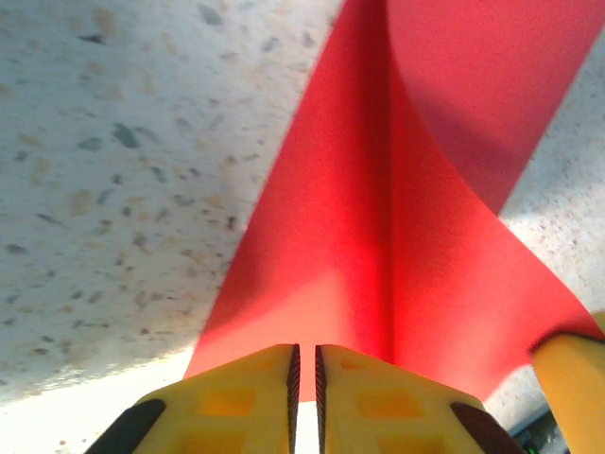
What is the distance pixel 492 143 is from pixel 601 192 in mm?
131

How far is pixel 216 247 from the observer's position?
87mm

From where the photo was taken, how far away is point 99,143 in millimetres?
65

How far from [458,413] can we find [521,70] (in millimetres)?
114

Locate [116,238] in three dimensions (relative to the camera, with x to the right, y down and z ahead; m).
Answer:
(-0.037, 0.002, 0.074)

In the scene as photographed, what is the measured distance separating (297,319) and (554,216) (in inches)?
6.08

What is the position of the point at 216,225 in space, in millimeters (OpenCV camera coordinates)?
(-20, 0, 85)

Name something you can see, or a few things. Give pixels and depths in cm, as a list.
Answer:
- paper (378, 189): 10.6 cm

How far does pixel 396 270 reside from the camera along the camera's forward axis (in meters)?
0.117

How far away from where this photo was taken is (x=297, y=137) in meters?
0.086

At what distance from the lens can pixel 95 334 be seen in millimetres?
80

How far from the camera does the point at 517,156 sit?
142 millimetres

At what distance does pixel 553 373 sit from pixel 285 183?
0.087m

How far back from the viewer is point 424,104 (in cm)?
10.4

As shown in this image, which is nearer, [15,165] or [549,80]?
[15,165]

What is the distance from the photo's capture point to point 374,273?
0.121 meters

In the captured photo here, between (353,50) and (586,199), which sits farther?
(586,199)

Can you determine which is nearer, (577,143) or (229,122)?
(229,122)
